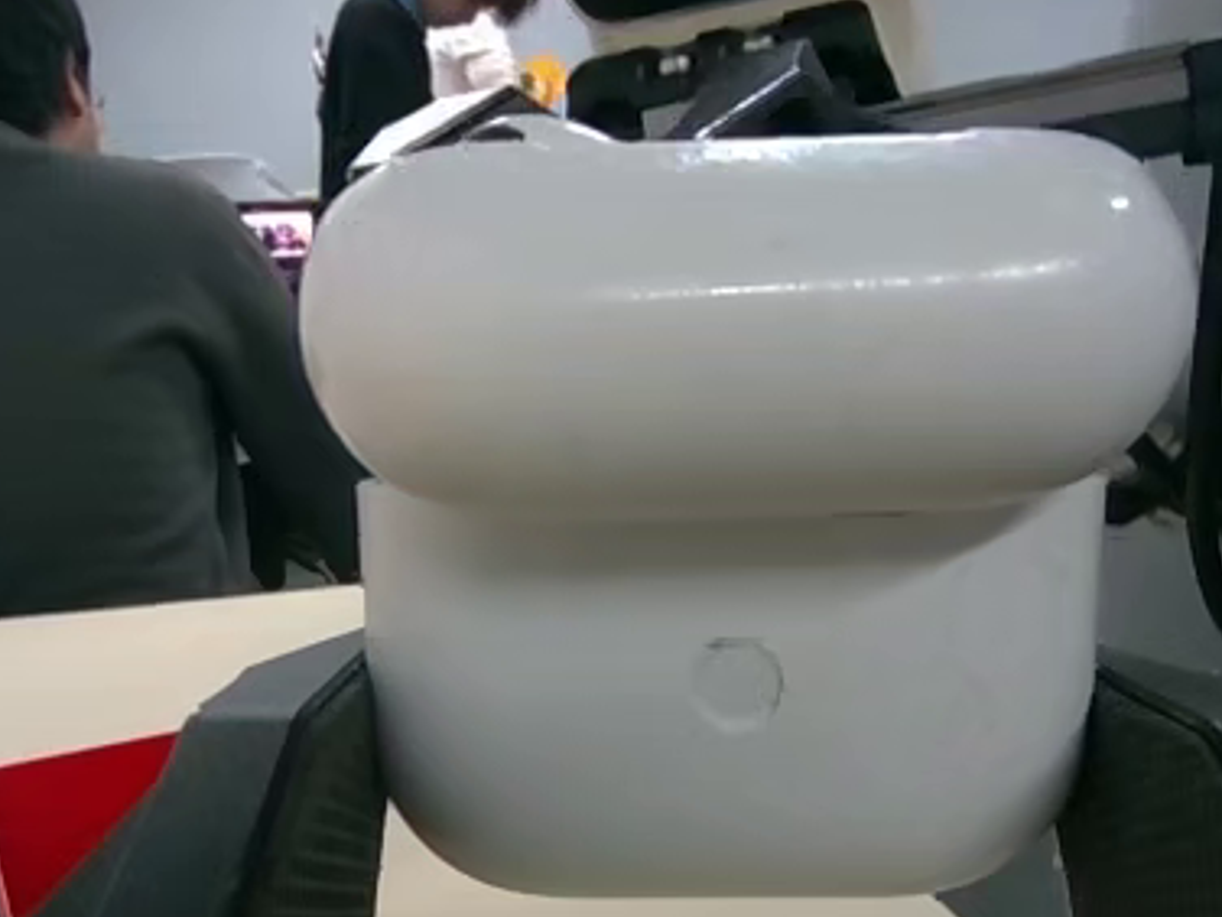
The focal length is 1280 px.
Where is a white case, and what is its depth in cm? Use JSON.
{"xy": [736, 622], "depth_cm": 8.3}
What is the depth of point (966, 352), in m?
0.071
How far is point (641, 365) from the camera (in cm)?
7.1
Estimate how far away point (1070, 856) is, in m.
0.088
